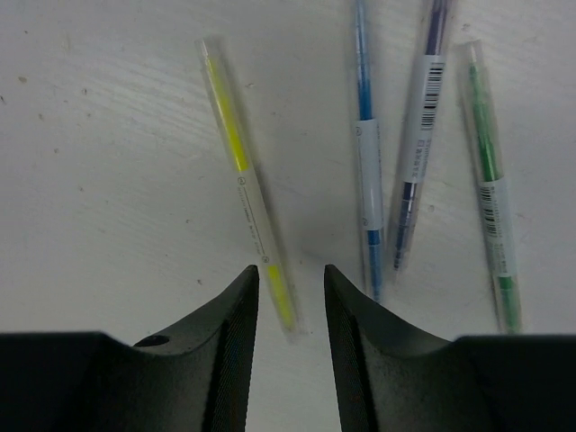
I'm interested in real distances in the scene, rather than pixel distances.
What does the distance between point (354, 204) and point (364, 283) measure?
0.04 metres

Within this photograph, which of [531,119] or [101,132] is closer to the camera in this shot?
[531,119]

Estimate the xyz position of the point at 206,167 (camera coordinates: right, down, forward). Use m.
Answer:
(-0.040, -0.024, 0.161)

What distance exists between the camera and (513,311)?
17.2 centimetres

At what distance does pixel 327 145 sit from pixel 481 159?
64 mm

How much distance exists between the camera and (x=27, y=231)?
0.618 ft

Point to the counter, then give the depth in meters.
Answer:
(108,135), 0.159 meters

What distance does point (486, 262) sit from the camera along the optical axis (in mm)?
166

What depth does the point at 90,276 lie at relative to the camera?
0.20 m

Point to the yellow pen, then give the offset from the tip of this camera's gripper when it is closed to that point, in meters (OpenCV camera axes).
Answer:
[245, 180], offset (-0.021, -0.037, 0.012)

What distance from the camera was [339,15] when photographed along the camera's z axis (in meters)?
0.13

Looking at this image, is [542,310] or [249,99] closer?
[249,99]

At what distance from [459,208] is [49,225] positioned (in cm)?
20.5

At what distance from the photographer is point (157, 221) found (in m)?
0.18

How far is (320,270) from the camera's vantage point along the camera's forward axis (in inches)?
7.02

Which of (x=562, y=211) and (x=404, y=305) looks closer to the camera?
(x=562, y=211)

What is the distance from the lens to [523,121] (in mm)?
138

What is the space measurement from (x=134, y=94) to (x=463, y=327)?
19.4cm

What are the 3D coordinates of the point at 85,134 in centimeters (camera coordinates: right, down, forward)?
(-9.6, -4.0, 16.0)
